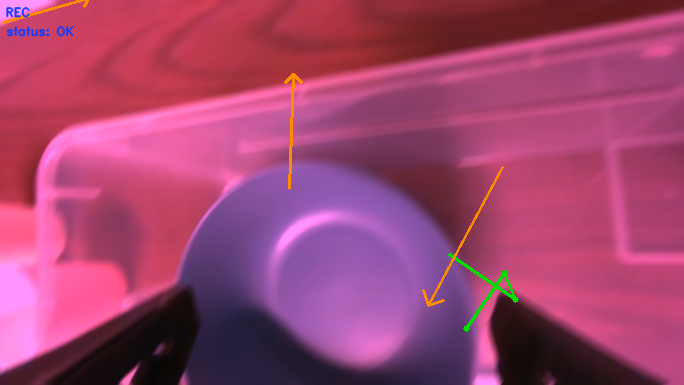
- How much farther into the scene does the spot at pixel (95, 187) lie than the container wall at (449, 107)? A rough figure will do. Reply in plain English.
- Seen from the camera, the spot at pixel (95, 187) lies further off than the container wall at (449, 107) by about 8 inches.
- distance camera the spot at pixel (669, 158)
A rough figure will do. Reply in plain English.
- Seen from the camera, the spot at pixel (669, 158) lies at a depth of 8 inches.
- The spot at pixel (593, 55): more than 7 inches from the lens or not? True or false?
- false
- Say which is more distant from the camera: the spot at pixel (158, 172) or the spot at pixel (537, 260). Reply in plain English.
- From the camera's viewpoint, the farther of the spot at pixel (158, 172) and the spot at pixel (537, 260) is the spot at pixel (158, 172).
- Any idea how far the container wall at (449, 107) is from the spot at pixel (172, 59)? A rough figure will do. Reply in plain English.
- A string stretched from the container wall at (449, 107) to the spot at pixel (172, 59) would measure 11 inches.
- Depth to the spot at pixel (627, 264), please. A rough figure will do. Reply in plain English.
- The depth at the spot at pixel (627, 264) is 8 inches.
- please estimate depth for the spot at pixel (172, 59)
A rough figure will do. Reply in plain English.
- The range from the camera to the spot at pixel (172, 59) is 13 inches.
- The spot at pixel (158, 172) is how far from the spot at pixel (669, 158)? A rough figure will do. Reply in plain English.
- Straight-line distance, the spot at pixel (669, 158) to the spot at pixel (158, 172): 15 inches.
